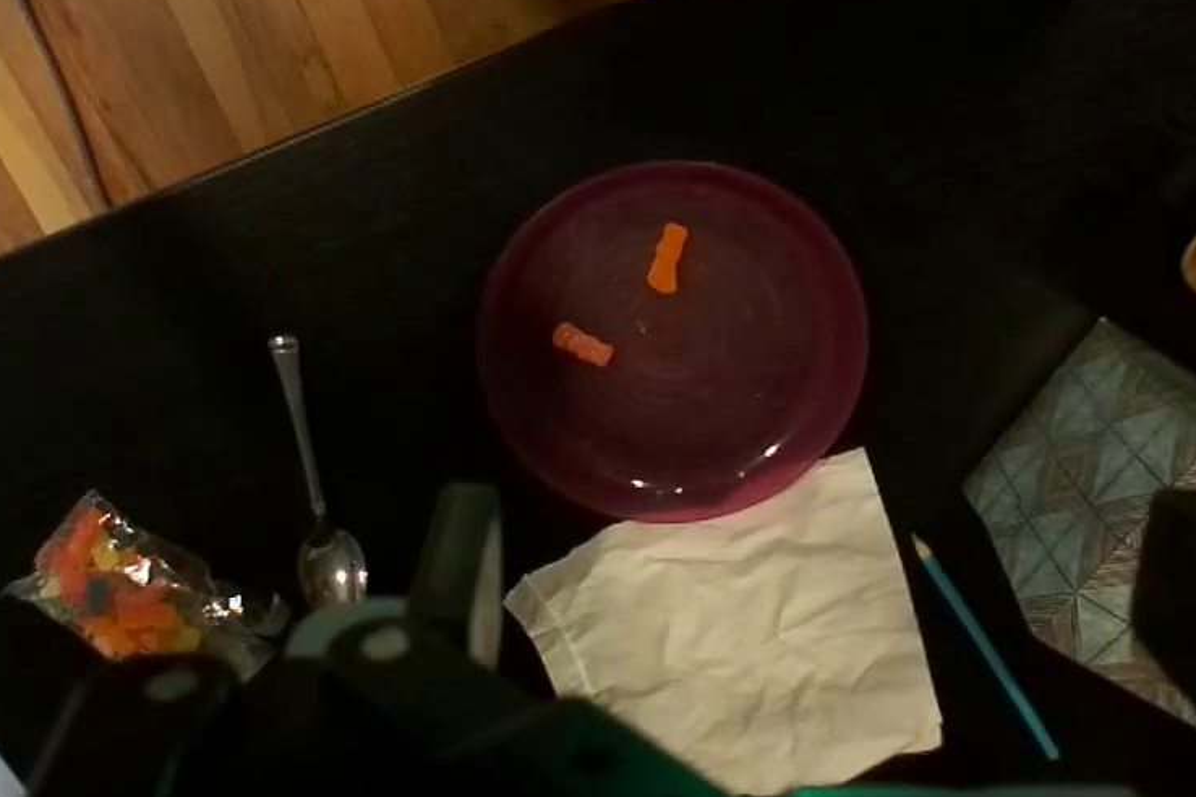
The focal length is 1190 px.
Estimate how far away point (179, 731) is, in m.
0.10
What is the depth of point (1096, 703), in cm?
66.0
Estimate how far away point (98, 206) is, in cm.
134.5
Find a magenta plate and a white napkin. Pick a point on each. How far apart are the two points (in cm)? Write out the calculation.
Magenta plate: pixel (676, 434), depth ≈ 60.3 cm
White napkin: pixel (726, 626), depth ≈ 64.8 cm
Offset in the image plane ≈ 11.0 cm
Depth offset = 64.8 - 60.3 = 4.5 cm
Distance = √(offset in the image plane² + depth offset²) = √(11.0² + 4.5²) = 11.9 cm
